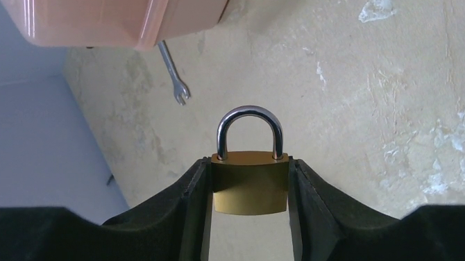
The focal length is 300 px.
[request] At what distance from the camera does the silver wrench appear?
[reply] Close to 18.8 in.
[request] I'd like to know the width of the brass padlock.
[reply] The brass padlock: about 1.4 in.
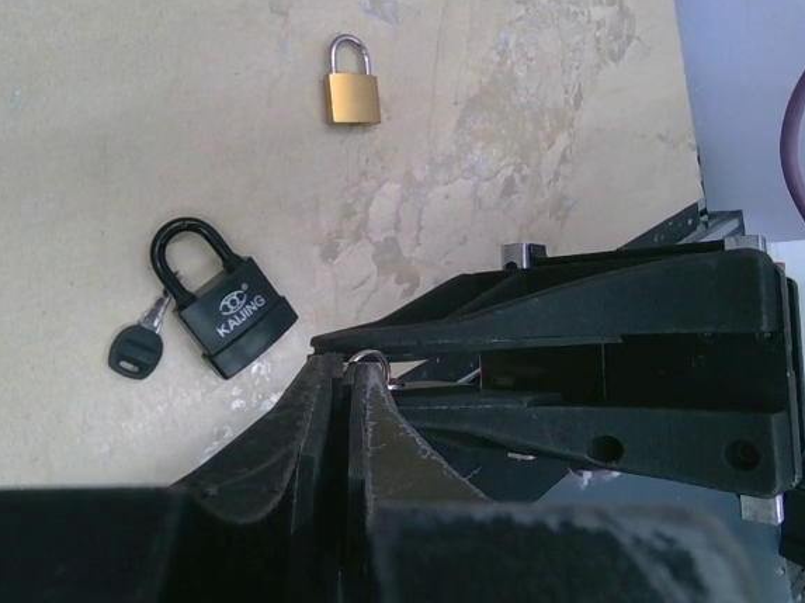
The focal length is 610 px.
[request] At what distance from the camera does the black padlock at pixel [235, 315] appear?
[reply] Close to 13.2 in.
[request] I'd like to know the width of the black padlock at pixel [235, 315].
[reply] The black padlock at pixel [235, 315]: about 2.0 in.
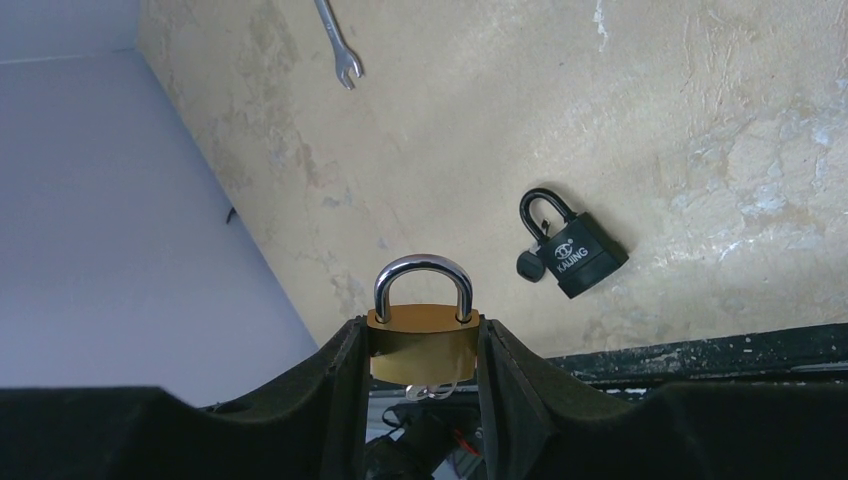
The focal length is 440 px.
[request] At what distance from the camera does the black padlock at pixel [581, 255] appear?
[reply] Close to 12.7 in.
